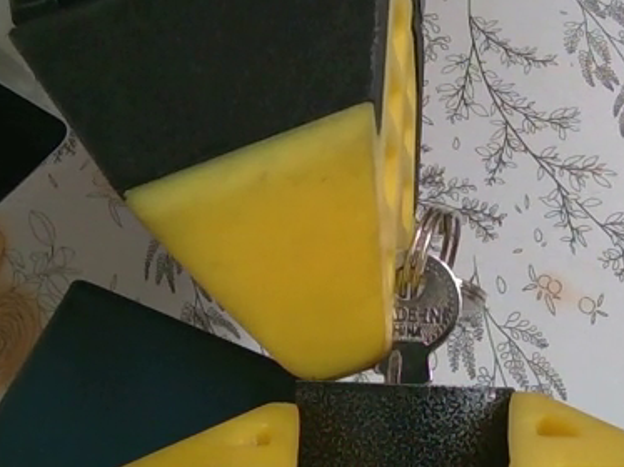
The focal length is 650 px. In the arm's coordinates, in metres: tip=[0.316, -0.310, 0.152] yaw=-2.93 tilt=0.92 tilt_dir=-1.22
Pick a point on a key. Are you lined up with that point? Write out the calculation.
Key: pixel (427, 311)
Going straight down, the gripper lands at: (400, 432)
Gap right in the image ≈ 0.005 m
Gap up in the image ≈ 0.017 m
Image right, in the arm's axes = (cos(yaw), sin(yaw)) = (cos(-2.93), sin(-2.93)) = (-0.978, -0.210)
Image up, in the arm's axes = (-sin(yaw), cos(yaw)) = (0.210, -0.978)
Move = gap right × image right + gap up × image up = 0.005 × (-0.978, -0.210) + 0.017 × (0.210, -0.978) = (-0.001, -0.018) m
Target = tip + move = (0.316, -0.310) + (-0.001, -0.018) = (0.315, -0.328) m
Distance to move = √((-0.001)² + (-0.018)²) = 0.018 m
Lined up (within 0.02 m)? 0.018 < 0.02, so yes
